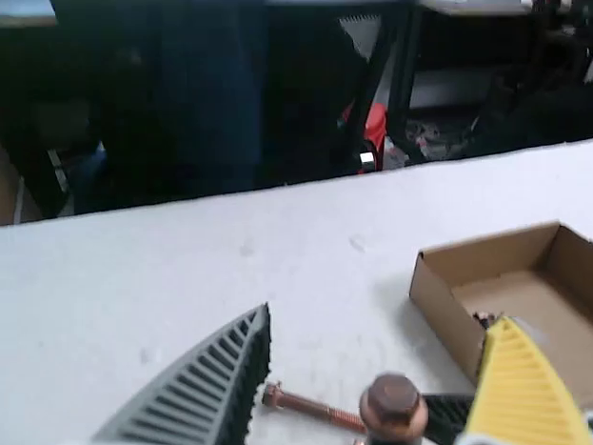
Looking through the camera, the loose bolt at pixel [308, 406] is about 31.6 centimeters away.
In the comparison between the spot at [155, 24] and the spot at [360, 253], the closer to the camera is the spot at [360, 253].
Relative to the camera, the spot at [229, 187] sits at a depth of 71.7 centimeters.
